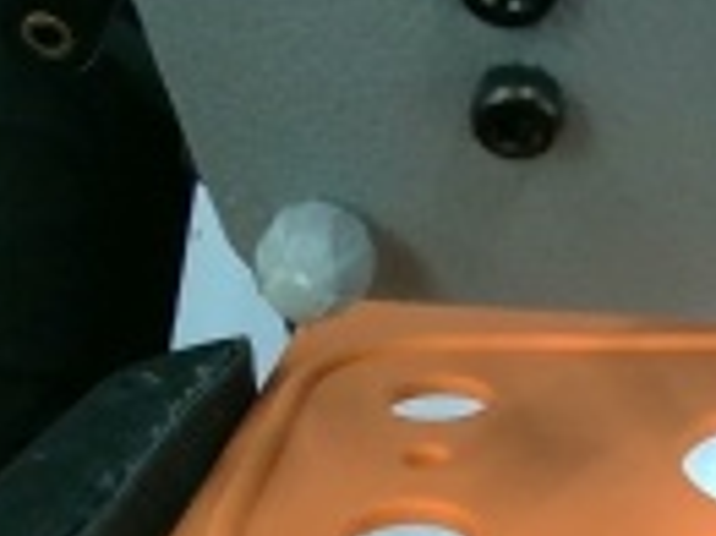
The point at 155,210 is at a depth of 32.4 centimetres.
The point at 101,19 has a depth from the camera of 13.3 centimetres.
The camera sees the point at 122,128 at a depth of 31.3 centimetres.
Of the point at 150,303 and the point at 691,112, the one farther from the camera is the point at 150,303.
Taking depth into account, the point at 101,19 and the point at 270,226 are 7.6 centimetres apart.
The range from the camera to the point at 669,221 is 6.0 centimetres.
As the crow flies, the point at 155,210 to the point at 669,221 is 27.2 centimetres.
